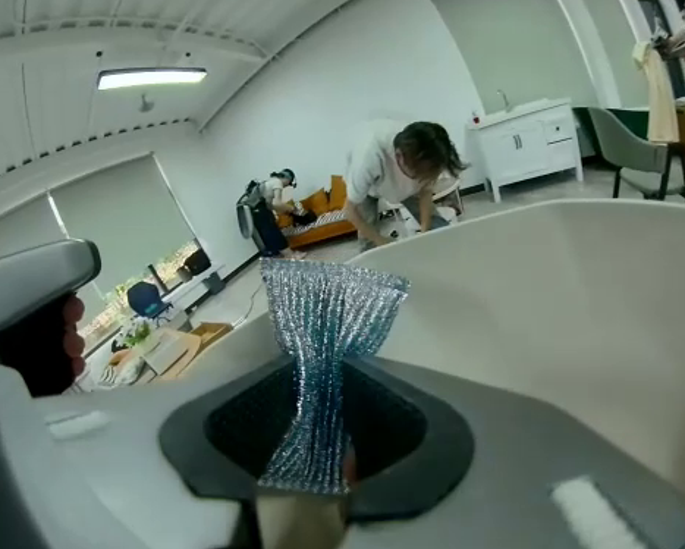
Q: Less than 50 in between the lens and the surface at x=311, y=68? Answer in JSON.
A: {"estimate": false}
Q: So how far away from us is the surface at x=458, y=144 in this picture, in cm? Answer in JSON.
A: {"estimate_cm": 200.1}
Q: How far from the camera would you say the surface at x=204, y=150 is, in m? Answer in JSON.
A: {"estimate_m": 2.972}
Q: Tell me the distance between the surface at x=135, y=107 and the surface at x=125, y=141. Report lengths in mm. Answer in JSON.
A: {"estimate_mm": 642}
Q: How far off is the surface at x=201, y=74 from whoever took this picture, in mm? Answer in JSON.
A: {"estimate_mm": 1429}
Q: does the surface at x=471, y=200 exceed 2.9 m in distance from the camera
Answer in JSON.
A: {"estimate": false}
